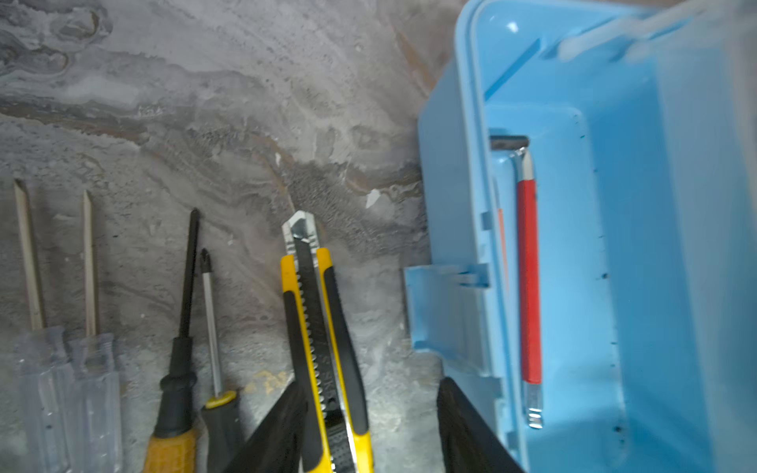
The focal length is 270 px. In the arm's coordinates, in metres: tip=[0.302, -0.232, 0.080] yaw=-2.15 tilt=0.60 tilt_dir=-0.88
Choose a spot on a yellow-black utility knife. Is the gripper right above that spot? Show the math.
Yellow-black utility knife: at (337, 449)
Spot straight below the gripper: (348, 351)
Error right in the picture ≈ -0.006 m
Error up in the picture ≈ -0.048 m
Picture right, in the arm's axes = (cos(yaw), sin(yaw)) = (cos(-2.15), sin(-2.15)) = (-0.547, -0.837)
Picture up, in the arm's axes = (-sin(yaw), cos(yaw)) = (0.837, -0.547)
Move = error right × picture right + error up × picture up = -0.006 × (-0.547, -0.837) + (-0.048) × (0.837, -0.547) = (-0.037, 0.031) m
New position = tip + move = (0.302, -0.232) + (-0.037, 0.031) = (0.265, -0.201) m
Length of the move = √((-0.037)² + 0.031²) = 0.048 m
Lined up (within 0.02 m)? 0.048 ≥ 0.02, so no
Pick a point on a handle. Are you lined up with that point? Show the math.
Handle: at (169, 452)
Spot straight below the gripper: (348, 351)
Error right in the picture ≈ -0.086 m
Error up in the picture ≈ -0.038 m
Picture right, in the arm's axes = (cos(yaw), sin(yaw)) = (cos(-2.15), sin(-2.15)) = (-0.547, -0.837)
Picture up, in the arm's axes = (-sin(yaw), cos(yaw)) = (0.837, -0.547)
Move = error right × picture right + error up × picture up = -0.086 × (-0.547, -0.837) + (-0.038) × (0.837, -0.547) = (0.015, 0.093) m
New position = tip + move = (0.302, -0.232) + (0.015, 0.093) = (0.317, -0.139) m
Length of the move = √(0.015² + 0.093²) = 0.094 m
Lined up (within 0.02 m)? 0.094 ≥ 0.02, so no
